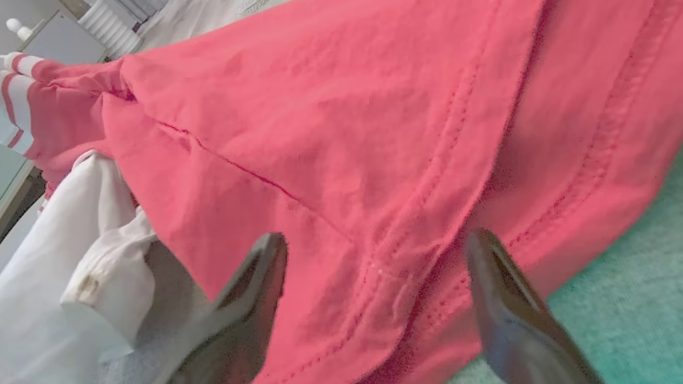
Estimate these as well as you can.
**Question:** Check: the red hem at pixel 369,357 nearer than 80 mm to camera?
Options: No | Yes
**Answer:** No

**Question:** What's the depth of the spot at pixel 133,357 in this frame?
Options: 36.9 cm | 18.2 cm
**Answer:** 18.2 cm

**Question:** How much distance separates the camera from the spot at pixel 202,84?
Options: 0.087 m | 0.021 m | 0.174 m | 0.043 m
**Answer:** 0.174 m

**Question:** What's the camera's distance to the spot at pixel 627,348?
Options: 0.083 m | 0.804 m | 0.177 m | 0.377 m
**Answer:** 0.083 m

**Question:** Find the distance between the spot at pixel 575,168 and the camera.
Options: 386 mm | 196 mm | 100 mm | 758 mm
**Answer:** 100 mm

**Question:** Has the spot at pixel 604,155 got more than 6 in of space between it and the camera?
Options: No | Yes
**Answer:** No

